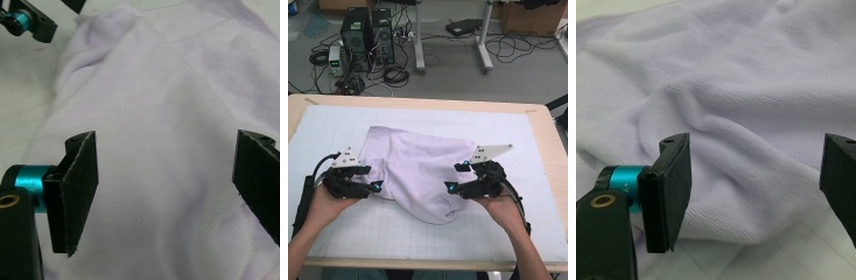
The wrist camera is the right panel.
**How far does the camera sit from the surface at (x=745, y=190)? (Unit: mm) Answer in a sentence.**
In camera coordinates, the surface at (x=745, y=190) has a depth of 152 millimeters.

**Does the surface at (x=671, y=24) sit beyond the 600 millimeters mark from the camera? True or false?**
false

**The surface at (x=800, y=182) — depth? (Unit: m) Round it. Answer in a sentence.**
The surface at (x=800, y=182) lies at roughly 0.14 meters from the camera.

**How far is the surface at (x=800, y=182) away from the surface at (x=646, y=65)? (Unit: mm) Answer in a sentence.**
The estimated distance from the surface at (x=646, y=65) to the surface at (x=800, y=182) is 163 millimeters.

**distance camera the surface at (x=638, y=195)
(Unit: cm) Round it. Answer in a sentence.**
The depth of the surface at (x=638, y=195) is 8 centimeters.

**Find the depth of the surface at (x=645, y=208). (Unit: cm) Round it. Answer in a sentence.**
In camera coordinates, the surface at (x=645, y=208) has a depth of 7 centimeters.

